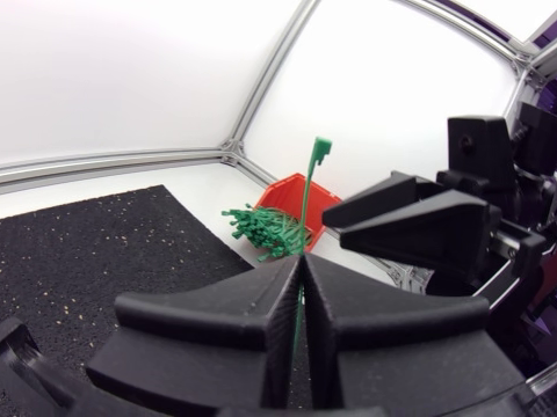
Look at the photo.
**which one closer to camera, the spot at (284, 94) or the spot at (113, 36)?**
The spot at (113, 36)

**Is the spot at (316, 63) at less than 300 mm from the camera?**
No

**I'd like the distance from the camera to the spot at (475, 101). Roughly is fine.**
540 mm

**In terms of distance to the camera, which is greater: the spot at (259, 33) or the spot at (479, 166)?**
The spot at (259, 33)

**dist the spot at (113, 36) to the spot at (284, 94)? Roughly is fine.**
564 mm

